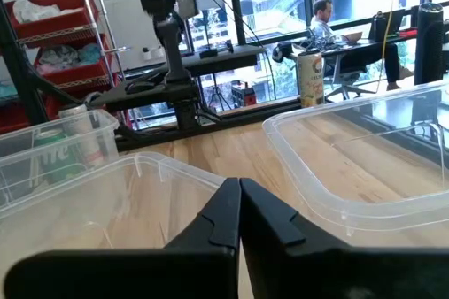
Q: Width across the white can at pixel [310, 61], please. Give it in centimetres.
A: About 5.5 cm
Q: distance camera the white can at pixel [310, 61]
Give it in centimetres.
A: About 67.6 cm
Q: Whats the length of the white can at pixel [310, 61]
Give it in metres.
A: About 0.123 m
